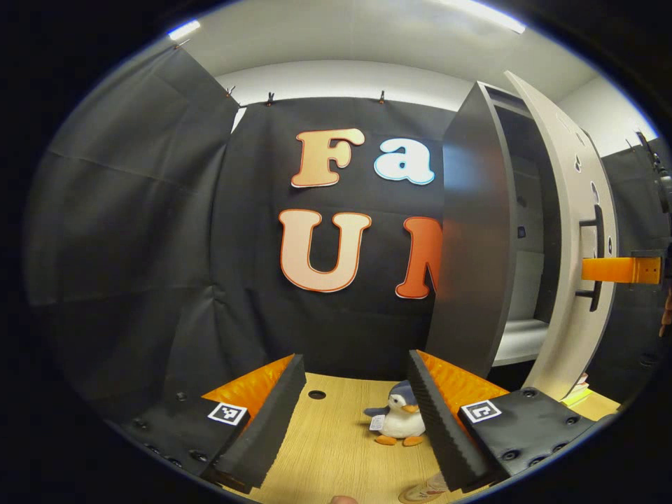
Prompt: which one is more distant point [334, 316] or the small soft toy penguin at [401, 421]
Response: point [334, 316]

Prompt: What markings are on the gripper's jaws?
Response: Black and white square markers

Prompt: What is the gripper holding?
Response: Nothing visible

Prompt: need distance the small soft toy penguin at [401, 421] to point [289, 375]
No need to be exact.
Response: 445mm

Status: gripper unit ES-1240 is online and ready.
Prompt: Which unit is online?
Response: The unit online is ES-1240.

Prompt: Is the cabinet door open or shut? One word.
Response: Open

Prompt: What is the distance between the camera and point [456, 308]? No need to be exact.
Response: 428mm

